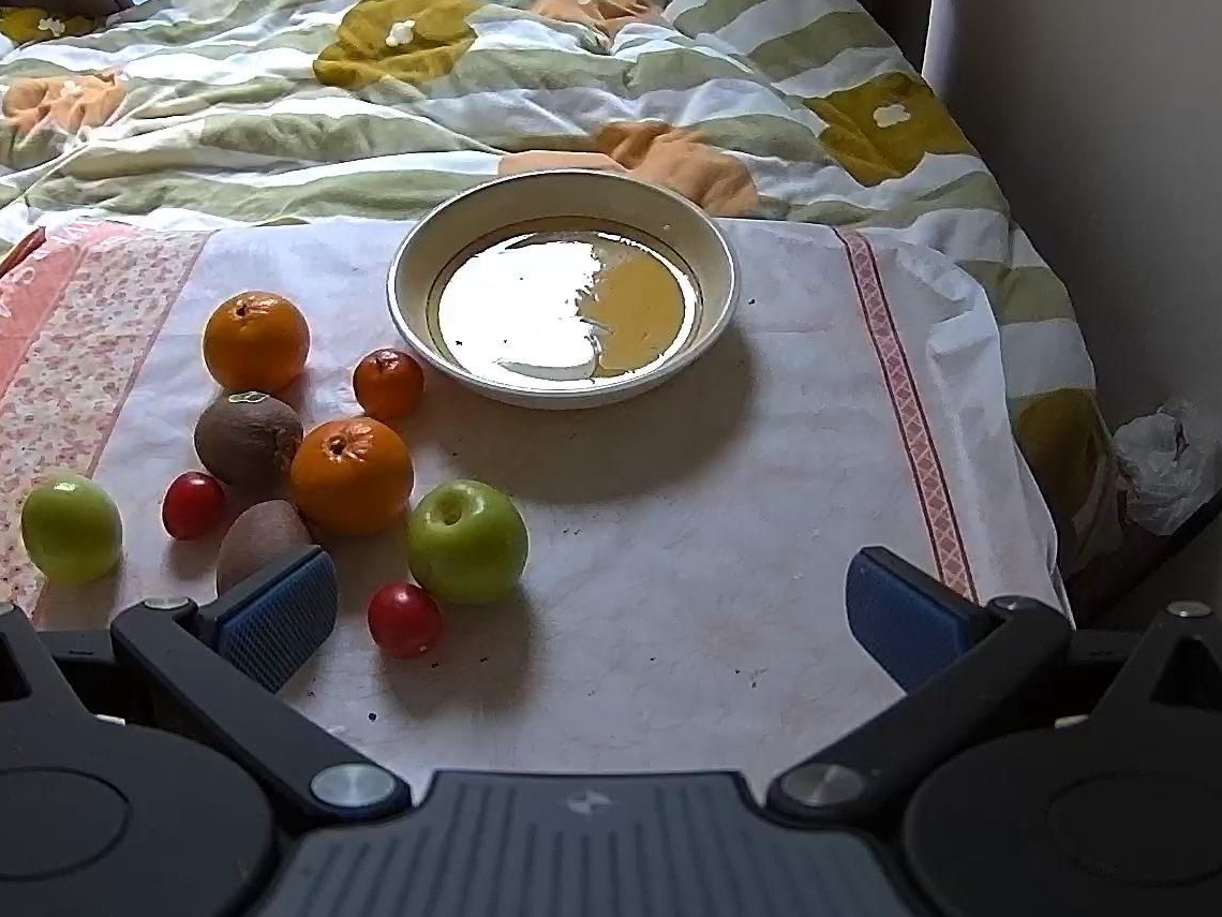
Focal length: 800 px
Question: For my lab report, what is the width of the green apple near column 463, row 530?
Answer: 51 mm

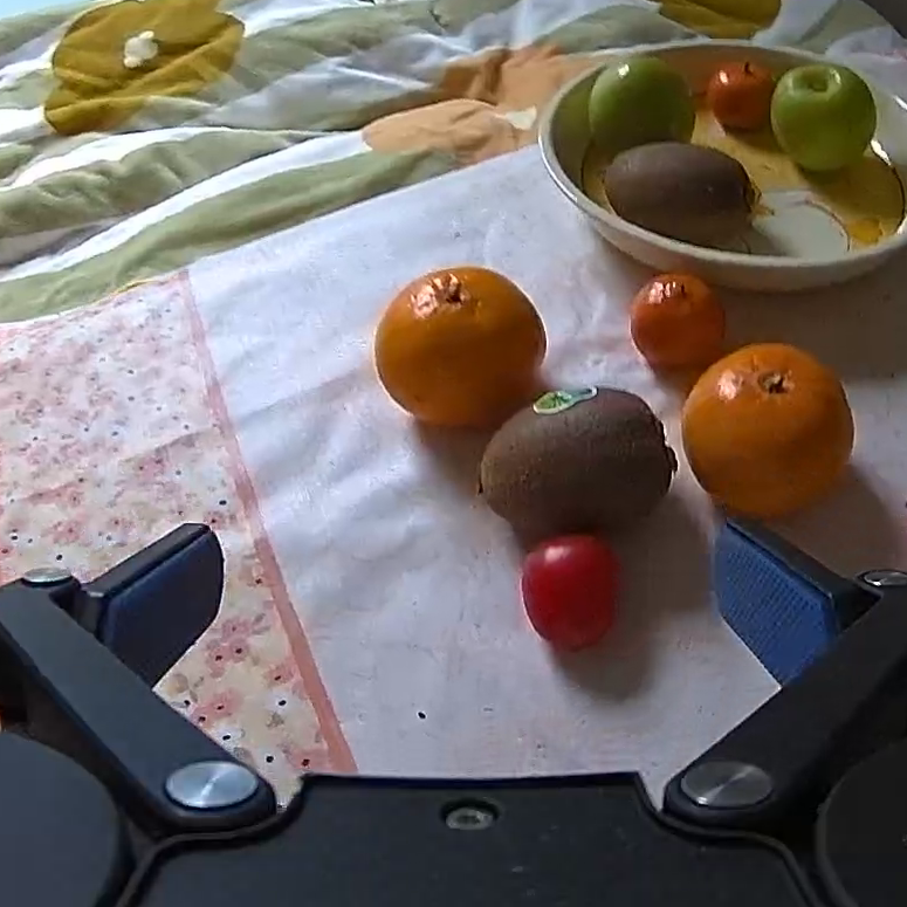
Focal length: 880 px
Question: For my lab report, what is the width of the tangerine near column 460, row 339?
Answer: 61 mm

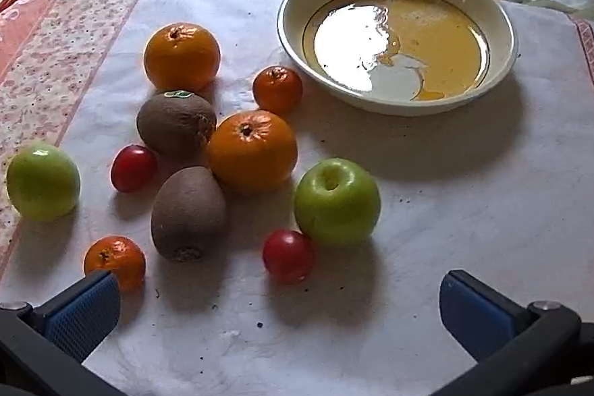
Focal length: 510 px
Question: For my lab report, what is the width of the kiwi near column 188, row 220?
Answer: 48 mm

